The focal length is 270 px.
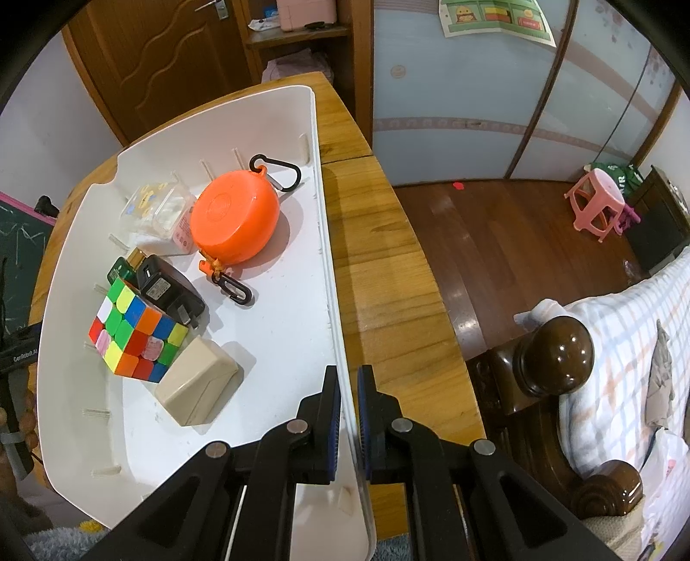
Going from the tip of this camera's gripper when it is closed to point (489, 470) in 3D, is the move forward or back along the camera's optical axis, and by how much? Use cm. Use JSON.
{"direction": "back", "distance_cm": 7.5}

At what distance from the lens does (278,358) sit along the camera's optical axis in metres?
0.173

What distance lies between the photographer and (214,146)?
20.0 centimetres

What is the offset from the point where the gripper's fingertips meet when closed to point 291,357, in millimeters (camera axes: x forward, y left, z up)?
(44, 40, 1)

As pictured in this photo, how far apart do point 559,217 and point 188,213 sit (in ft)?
5.070

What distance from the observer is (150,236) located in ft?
0.589

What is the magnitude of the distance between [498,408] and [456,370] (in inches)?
11.78

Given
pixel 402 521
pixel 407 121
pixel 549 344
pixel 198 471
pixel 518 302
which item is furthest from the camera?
pixel 518 302

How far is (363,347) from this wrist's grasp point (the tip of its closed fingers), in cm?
4.9

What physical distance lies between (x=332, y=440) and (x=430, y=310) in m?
0.131

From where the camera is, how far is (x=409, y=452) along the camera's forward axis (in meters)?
0.067

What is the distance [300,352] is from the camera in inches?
6.84

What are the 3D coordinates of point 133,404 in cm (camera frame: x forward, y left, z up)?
(15.9, 18.4, -8.6)

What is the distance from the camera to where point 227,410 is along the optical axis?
6.31 inches

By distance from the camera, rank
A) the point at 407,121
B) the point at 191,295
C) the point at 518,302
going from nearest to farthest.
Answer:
the point at 191,295 < the point at 407,121 < the point at 518,302

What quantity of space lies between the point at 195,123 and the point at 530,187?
5.009ft

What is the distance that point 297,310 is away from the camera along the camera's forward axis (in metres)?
0.184

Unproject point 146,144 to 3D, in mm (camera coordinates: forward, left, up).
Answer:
(167, 199, 157)

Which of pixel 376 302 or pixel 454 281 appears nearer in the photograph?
pixel 376 302

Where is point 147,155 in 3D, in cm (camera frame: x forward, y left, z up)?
(17.8, 20.4, 15.0)

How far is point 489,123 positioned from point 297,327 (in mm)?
1102

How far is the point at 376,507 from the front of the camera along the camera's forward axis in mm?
135

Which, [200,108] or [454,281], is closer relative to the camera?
[200,108]

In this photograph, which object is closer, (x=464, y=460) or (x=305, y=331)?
(x=464, y=460)

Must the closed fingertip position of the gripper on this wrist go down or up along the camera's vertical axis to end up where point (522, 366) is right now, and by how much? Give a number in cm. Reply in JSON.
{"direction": "down", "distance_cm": 5.5}

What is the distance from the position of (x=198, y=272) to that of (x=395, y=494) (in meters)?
0.227

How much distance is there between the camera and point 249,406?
0.529 feet
